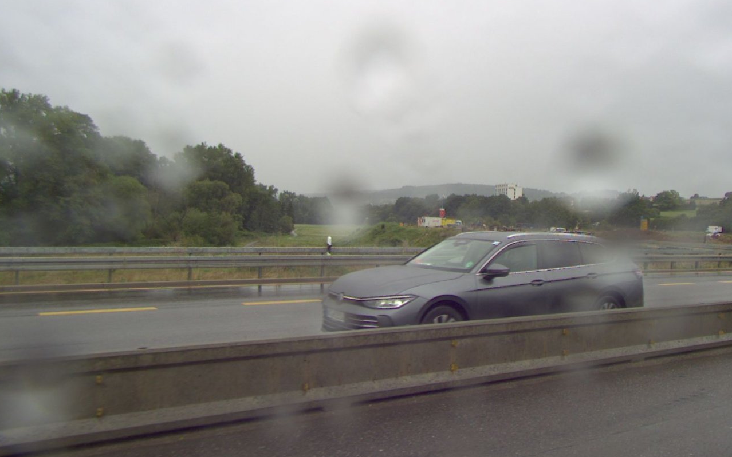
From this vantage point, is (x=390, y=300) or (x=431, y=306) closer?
(x=431, y=306)

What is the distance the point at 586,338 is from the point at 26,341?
42.5 feet

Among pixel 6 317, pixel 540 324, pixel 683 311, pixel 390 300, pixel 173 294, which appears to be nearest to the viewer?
pixel 540 324

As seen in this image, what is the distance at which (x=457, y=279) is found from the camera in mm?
6664

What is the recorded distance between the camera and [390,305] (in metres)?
6.81

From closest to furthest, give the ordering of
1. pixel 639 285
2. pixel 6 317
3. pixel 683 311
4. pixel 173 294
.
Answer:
pixel 683 311 → pixel 639 285 → pixel 6 317 → pixel 173 294

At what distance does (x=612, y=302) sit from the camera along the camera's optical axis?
25.0 ft

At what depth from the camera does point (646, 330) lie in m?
6.79

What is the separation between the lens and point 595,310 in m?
6.27

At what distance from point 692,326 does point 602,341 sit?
5.52 feet

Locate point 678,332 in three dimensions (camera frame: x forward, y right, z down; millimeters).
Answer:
(7094, 4002, 1281)

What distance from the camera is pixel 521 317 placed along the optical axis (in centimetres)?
573

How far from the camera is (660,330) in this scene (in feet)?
22.5

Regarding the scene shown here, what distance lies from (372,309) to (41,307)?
10278mm

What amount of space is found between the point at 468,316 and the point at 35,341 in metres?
11.7

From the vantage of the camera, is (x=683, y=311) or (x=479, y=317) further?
(x=683, y=311)

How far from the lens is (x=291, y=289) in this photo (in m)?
16.7

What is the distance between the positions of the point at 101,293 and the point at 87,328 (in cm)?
87

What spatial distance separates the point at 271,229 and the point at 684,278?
11609 mm

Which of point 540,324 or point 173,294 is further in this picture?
point 173,294

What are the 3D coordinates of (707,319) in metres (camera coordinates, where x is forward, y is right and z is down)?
(7.43, 4.58, 1.17)

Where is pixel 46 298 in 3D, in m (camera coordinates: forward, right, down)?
(13.76, -7.64, 1.62)

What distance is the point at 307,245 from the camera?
17.3m
